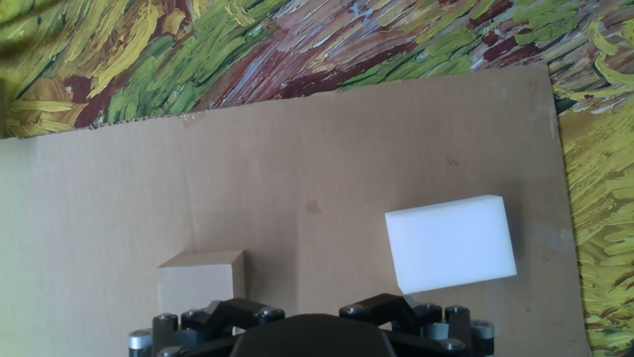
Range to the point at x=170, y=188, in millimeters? 416 mm
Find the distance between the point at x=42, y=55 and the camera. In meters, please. 0.415 m
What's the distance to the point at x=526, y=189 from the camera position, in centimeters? 42.3 cm
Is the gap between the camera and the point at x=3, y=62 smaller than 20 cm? No
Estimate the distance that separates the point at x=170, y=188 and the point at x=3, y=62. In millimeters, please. 193 mm
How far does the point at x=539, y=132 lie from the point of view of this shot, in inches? 16.7 in
